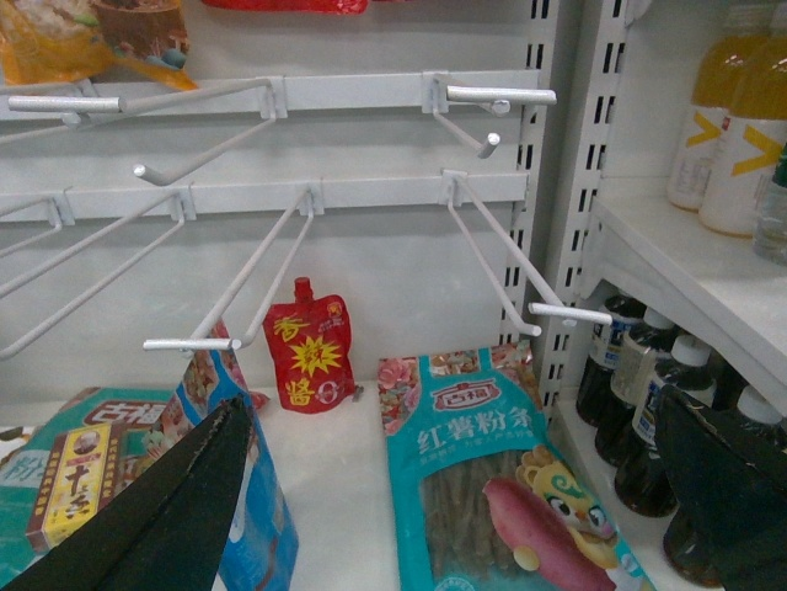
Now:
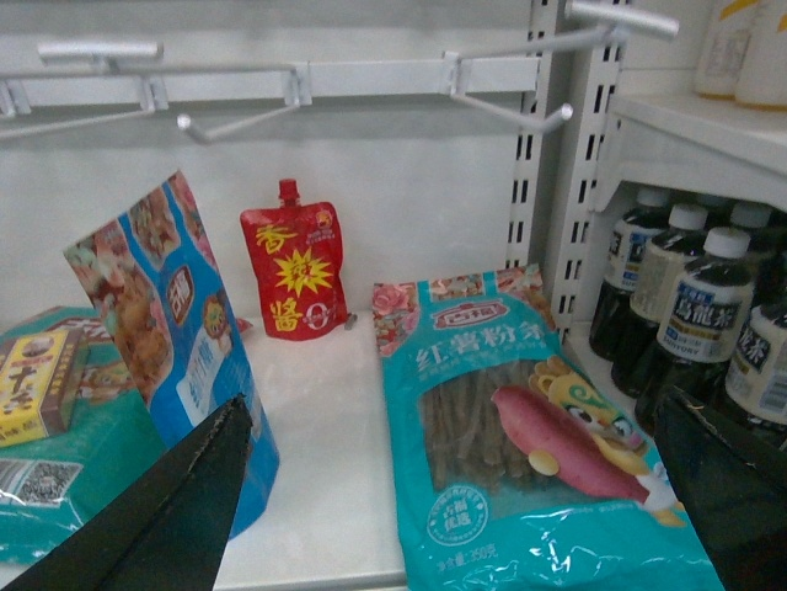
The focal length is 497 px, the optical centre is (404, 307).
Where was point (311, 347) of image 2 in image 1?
[323, 420]
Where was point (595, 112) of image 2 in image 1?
[580, 211]
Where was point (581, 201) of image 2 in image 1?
[567, 284]
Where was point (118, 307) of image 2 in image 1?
hidden
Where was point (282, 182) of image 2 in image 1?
[297, 281]
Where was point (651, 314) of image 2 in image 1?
[628, 398]
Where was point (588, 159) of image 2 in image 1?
[574, 250]
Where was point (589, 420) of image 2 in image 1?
[568, 512]
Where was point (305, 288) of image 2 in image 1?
[317, 369]
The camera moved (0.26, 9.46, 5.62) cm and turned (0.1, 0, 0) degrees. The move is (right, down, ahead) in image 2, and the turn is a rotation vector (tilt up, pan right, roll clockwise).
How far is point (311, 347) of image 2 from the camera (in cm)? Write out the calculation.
Match in image 1: (323, 420)
Lens distortion: small
Without the rotation = (323, 420) rotated by (-0.1, 0, 0) degrees = (323, 421)
Shift in y = 421 - 347 = 74 px
Pixels from centre = 421 - 307 = 114 px
Depth = (focal length · move down - pixels from centre · move ahead) / shift = (497 · 9.46 - 114 · 5.62) / 74 = (4701.62 - 640.68) / 74 = 4060.94 / 74 = 54.9 cm
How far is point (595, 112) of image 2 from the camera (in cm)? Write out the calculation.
Match in image 1: (580, 211)
Lens distortion: small
Without the rotation = (580, 211) rotated by (-0.1, 0, 0) degrees = (580, 212)
Shift in y = 212 - 112 = 100 px
Pixels from centre = 212 - 307 = -95 px
Depth = (focal length · move down - pixels from centre · move ahead) / shift = (497 · 9.46 - (-95) · 5.62) / 100 = (4701.62 - (-533.9)) / 100 = 5235.52 / 100 = 52.4 cm
